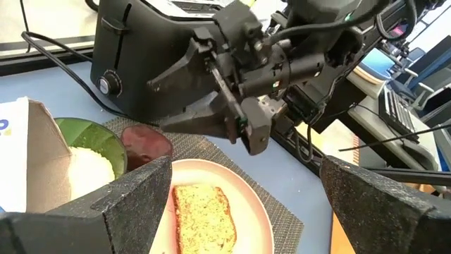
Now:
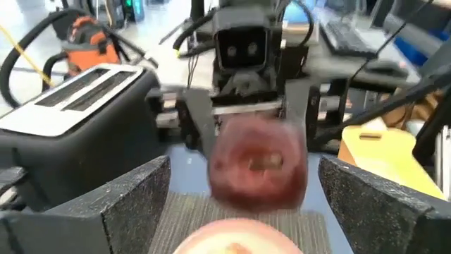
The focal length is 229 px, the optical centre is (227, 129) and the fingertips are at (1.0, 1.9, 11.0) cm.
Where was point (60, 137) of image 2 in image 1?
[164, 16]
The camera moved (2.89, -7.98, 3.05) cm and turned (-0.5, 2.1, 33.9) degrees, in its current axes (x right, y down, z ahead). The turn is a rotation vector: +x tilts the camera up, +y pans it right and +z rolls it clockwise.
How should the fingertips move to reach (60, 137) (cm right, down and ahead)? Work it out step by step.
In image 1: (164, 16)
Lens distortion: small
Without the rotation = (164, 16) rotated by (0.5, -2.1, -33.9) degrees = (101, 70)
Shift in y = 70 − 137 = -67 px
Pixels from centre = 70 − 129 = -59 px
Depth = (focal length × move down − pixels from centre × move ahead) / shift = (229 × (-7.98) − (-59) × 3.05) / (-67) = (-1827.42 − (-179.95)) / (-67) = -1647.47 / (-67) = 24.6 cm
Right of the camera ≈ -18.2 cm
Down from the camera ≈ 1.0 cm
Offset = (right, down, depth) − fingertips = (-18.2, 1.0, 24.6) − (1.0, 1.9, 11.0) = (-19.2, -0.9, 13.6) cm
Between the fingers? no
